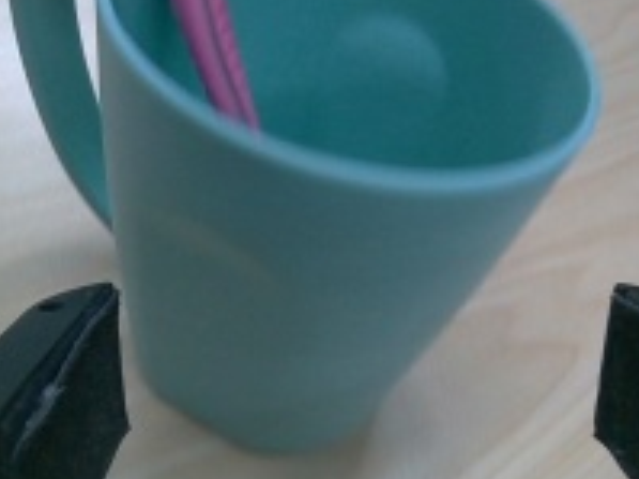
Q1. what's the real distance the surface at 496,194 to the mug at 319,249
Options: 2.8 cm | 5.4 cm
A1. 2.8 cm

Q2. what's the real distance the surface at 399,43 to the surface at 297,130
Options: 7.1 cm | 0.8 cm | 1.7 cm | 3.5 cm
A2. 3.5 cm

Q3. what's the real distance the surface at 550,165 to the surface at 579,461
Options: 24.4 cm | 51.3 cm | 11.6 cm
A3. 11.6 cm

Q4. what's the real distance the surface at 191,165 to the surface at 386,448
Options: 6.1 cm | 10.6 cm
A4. 10.6 cm

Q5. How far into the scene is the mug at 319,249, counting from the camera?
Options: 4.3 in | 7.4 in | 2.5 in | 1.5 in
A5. 4.3 in

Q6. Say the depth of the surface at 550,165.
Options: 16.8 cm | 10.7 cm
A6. 10.7 cm

